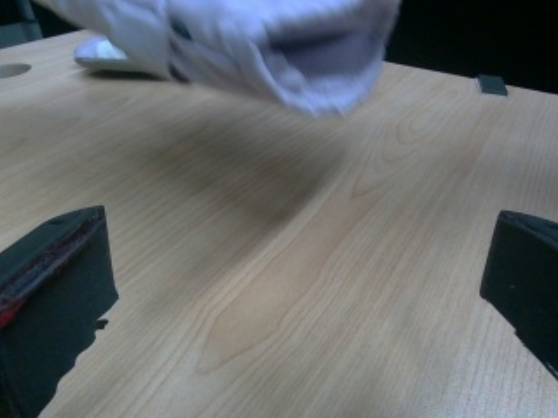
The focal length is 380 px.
Is it the surface at 522,185 or the surface at 325,129 that's farther from the camera? Format: JSON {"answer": "surface at 325,129"}
Is it the surface at 161,188 or the surface at 265,331 that's farther from the camera? Format: JSON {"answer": "surface at 161,188"}
Is it the surface at 389,91 or the surface at 21,33 that's farther from the camera? Format: JSON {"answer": "surface at 21,33"}
Checking: how far is the surface at 400,180 from my camera right now (cm)? Roughly is fine. Format: JSON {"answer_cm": 23}
Calculate the distance from the surface at 161,188 to the surface at 21,33. In cm, please. Roughly is fine. Format: JSON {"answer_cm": 115}
Now find how far the surface at 400,180 is from the surface at 265,331. In cm, please. Roughly is fine. Format: JSON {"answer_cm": 13}
